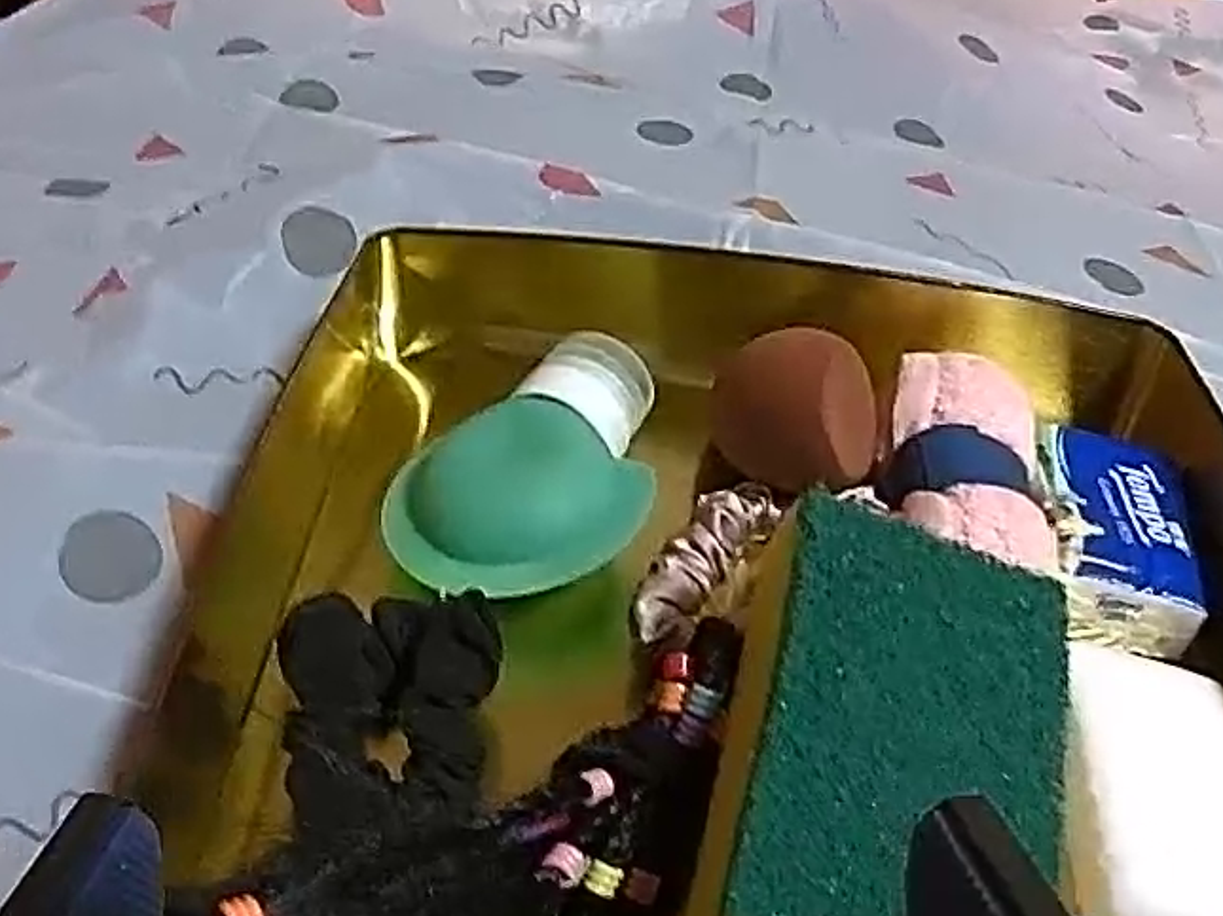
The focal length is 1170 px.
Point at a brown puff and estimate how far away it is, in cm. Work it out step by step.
Position in the image: (797, 403)
Edge pixels: (710, 422), (876, 401)
Apparent span = √((876 − 710)² + (422 − 401)²) = 167 px
Actual span ≈ 4.8 cm
Depth = focal length × actual span / apparent span = 1170 × 4.8 / 167 = 33.6 cm
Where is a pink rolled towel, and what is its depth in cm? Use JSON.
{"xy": [967, 440], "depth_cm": 32.0}
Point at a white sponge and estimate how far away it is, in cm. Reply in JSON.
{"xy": [1176, 822], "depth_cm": 23.3}
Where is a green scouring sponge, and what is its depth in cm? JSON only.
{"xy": [892, 708], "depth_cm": 21.9}
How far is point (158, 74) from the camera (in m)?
0.58
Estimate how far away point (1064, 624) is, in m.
0.24
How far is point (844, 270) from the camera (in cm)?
36.3
